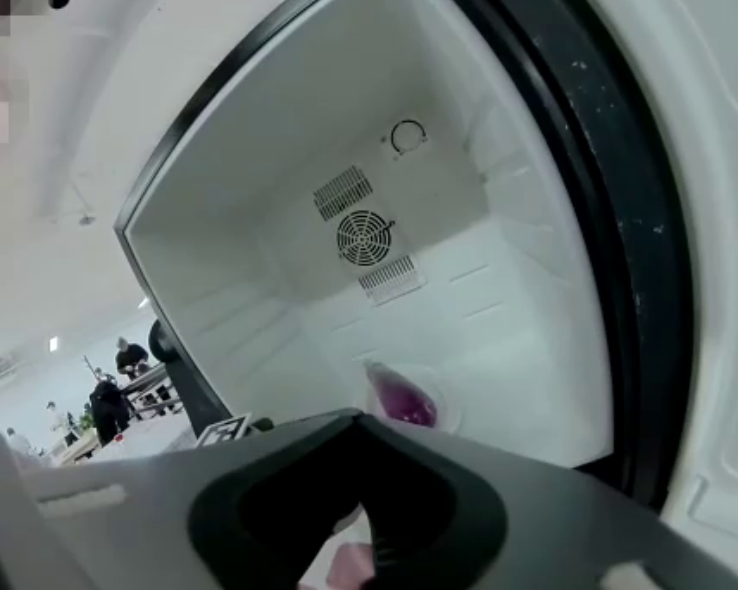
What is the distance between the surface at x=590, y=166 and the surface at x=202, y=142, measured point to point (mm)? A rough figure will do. approximately 278 mm
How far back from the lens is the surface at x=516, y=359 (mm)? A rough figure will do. approximately 363 mm
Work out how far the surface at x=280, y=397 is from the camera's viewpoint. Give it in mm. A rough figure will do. approximately 362 mm
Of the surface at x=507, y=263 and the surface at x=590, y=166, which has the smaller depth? the surface at x=590, y=166
